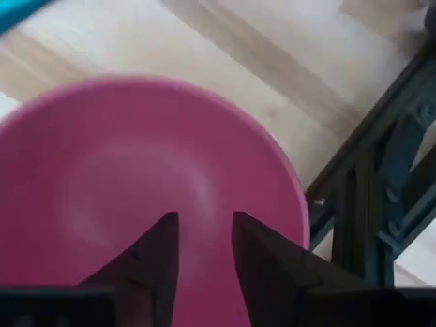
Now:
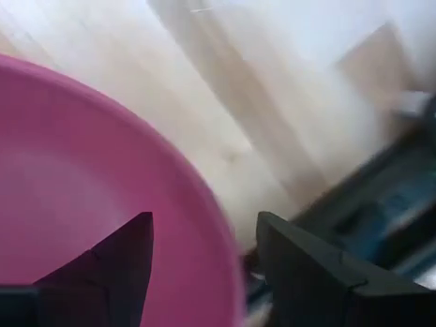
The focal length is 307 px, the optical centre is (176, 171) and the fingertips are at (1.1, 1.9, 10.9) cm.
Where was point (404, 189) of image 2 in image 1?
[431, 96]
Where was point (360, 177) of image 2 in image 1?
[389, 98]
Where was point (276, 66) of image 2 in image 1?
[287, 30]
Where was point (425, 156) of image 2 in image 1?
out of view
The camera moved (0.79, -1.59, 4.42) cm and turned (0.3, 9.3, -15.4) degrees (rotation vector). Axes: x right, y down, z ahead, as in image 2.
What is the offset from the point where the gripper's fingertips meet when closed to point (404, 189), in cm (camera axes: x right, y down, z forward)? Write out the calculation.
Match in image 1: (431, 96)
Lens distortion: small
Corrected for the turn = (431, 96) rotated by (-0.3, -9.3, 15.4) degrees = (365, 162)
Disparity in x = 365 - 404 = -39 px
Pixels from centre = 365 - 176 = 189 px
Depth = (focal length * move right - pixels from centre * move ahead) / disparity = (307 * 0.79 - 189 * 4.42) / (-39) = (242.53 - 835.38) / (-39) = -592.85 / (-39) = 15.2 cm
Right of the camera ~ 11.5 cm
Down from the camera ~ 0.9 cm
Offset = (right, down, depth) - fingertips = (11.5, 0.9, 15.2) - (1.1, 1.9, 10.9) = (10.4, -1.0, 4.3) cm
Between the fingers? no
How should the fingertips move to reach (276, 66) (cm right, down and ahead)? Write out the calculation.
Match in image 1: (287, 30)
Lens distortion: small, but the parallax is too slight for a reliable depth
Depth by eye ~ 15.4 cm
Right of the camera = (x - centre x) * depth / focal length = (276 - 176) * 15.4 / 307 = 5.0 cm
Down from the camera = (y - centre y) * depth / focal length = (66 - 171) * 15.4 / 307 = -5.3 cm
Offset = (right, down, depth) - fingertips = (5.0, -5.3, 15.4) - (1.1, 1.9, 10.9) = (3.9, -7.2, 4.5) cm
Between the fingers? no
